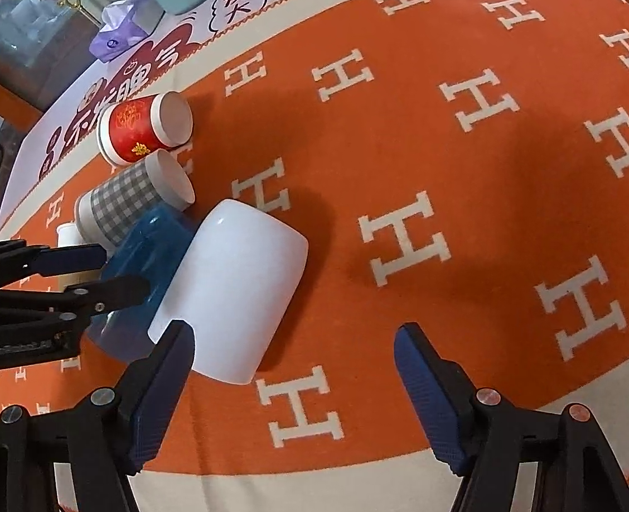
What's the range from the camera to the surface at (434, 507), in metres? Leave out the unit.
0.145
Find the depth of the purple tissue pack at (119, 29). Report lengths in metres. Leave out the unit.
0.436
Tell me how far into the scene the surface at (525, 7) sits, measured from the camera. Report lengths in metres. Leave out the unit.
0.203
How far away does the surface at (46, 63) sit from the point where this was shot, in metres? Leave out the unit.
0.543
distance from camera to the surface at (501, 228), in metres? Leave out the unit.
0.177
